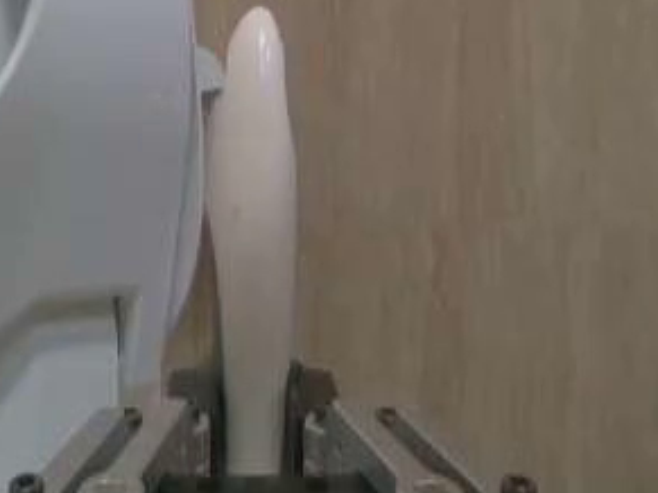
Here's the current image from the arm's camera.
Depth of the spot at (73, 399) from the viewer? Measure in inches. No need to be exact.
14

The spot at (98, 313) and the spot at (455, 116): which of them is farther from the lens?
spot at (455, 116)

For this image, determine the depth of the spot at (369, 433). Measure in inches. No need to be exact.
6

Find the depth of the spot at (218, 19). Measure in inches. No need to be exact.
30

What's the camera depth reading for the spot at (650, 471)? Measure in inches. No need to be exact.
20

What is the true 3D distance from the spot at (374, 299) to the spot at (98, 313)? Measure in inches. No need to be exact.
12

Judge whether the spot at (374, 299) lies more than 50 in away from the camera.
No

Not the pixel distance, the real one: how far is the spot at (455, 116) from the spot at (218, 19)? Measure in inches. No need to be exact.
12

